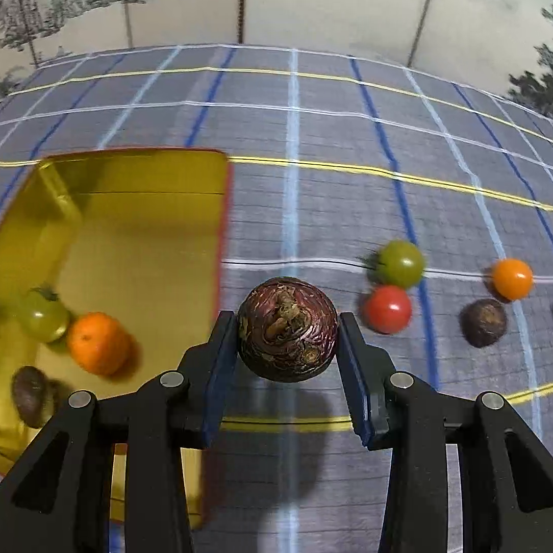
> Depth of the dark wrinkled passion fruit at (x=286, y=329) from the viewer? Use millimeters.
Estimated at 99 millimeters.
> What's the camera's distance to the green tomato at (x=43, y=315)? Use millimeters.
Approximately 150 millimeters.
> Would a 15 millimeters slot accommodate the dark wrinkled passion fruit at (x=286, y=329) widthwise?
no
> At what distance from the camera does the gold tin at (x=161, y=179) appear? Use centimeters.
Somewhere near 23.8 centimeters.
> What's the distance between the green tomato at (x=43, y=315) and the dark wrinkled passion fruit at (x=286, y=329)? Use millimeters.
Approximately 162 millimeters.
